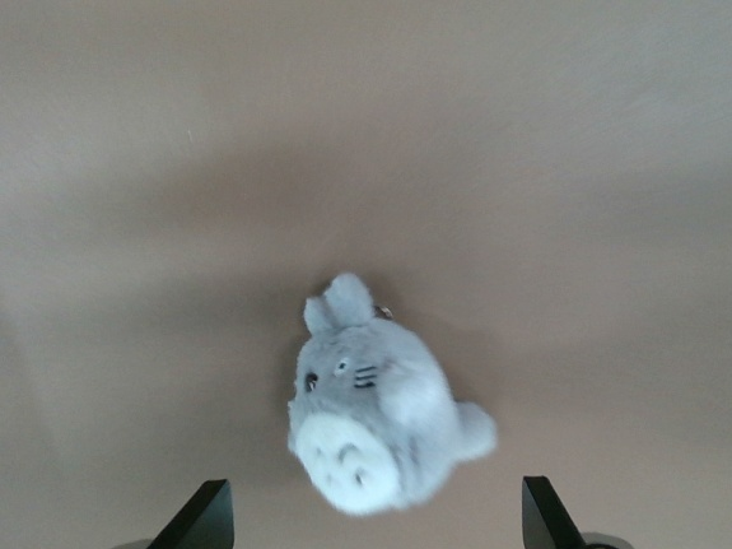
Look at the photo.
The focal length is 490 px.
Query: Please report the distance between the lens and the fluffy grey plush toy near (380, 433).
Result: The fluffy grey plush toy near (380, 433) sits 19.1 centimeters from the camera.
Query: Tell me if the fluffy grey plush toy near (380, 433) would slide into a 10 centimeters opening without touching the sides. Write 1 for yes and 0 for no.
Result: 1
